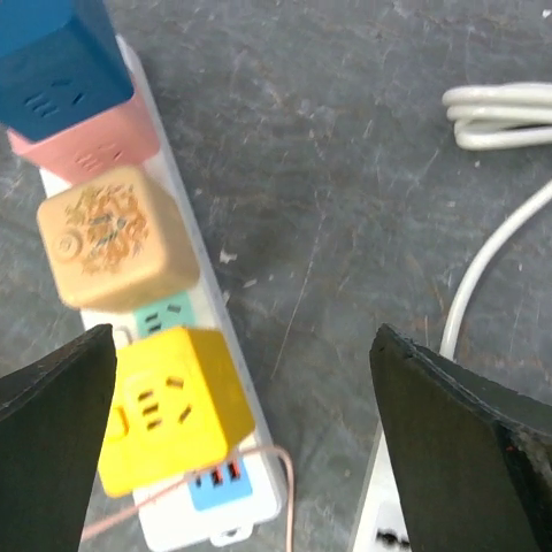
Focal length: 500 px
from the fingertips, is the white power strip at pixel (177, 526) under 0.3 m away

yes

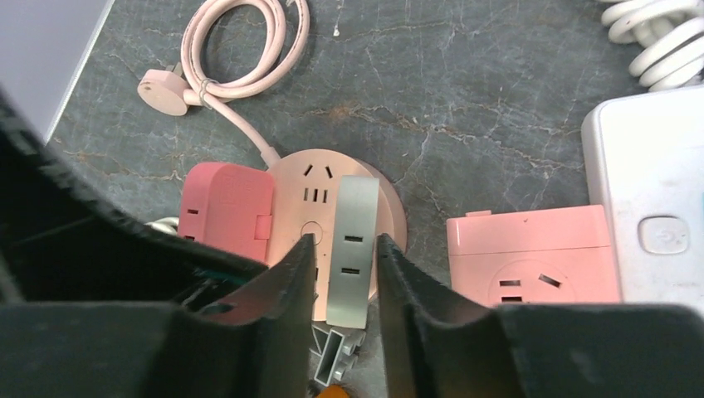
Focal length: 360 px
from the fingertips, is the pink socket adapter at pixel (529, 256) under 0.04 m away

no

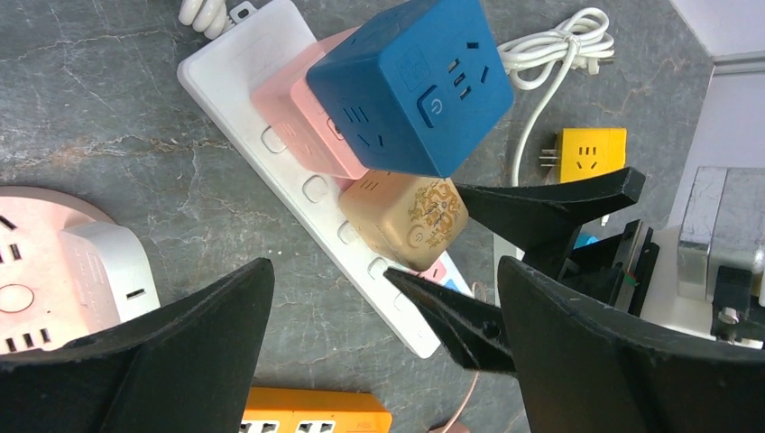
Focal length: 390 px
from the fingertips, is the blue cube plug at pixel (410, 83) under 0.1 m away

yes

